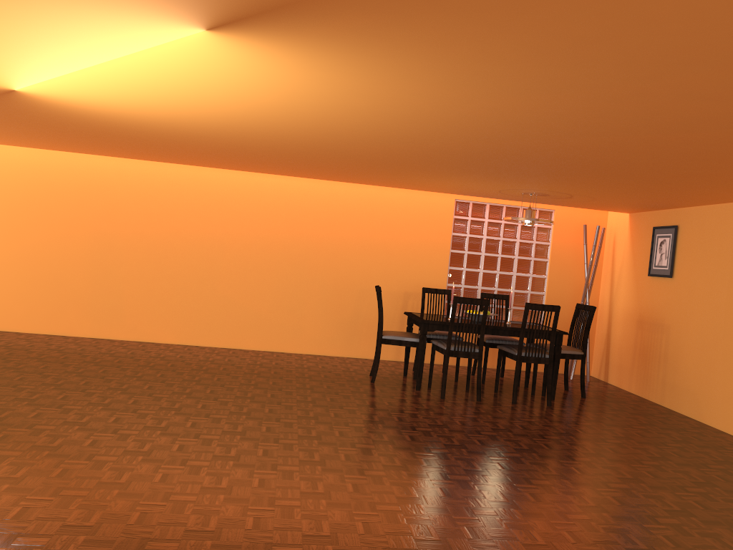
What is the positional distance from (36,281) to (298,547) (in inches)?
194

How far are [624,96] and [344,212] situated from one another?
424cm

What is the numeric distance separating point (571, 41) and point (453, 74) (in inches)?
20.3

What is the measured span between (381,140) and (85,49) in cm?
172

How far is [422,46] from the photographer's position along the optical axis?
2.00 meters

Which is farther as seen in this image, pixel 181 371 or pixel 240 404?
pixel 181 371

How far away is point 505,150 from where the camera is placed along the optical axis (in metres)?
3.62

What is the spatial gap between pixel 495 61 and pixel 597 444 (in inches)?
110

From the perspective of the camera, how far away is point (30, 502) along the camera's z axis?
238 cm

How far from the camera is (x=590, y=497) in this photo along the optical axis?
302 cm

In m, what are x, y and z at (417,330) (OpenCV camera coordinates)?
(0.53, 0.57, 6.54)

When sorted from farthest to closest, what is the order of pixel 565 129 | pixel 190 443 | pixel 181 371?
pixel 181 371 > pixel 190 443 > pixel 565 129

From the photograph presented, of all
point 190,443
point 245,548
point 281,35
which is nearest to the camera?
point 281,35

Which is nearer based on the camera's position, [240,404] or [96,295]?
[240,404]

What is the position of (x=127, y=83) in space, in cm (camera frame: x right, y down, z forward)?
(-108, -87, 287)

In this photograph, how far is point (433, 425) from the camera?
4072mm

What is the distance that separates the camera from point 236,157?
4.96 m

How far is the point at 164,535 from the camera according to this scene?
222 cm

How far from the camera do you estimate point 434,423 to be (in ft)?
13.5

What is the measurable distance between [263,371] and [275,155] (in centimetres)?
181

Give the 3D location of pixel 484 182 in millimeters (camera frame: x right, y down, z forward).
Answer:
(942, -736, 5076)

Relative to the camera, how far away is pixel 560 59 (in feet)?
6.54

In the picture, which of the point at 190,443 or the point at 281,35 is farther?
the point at 190,443
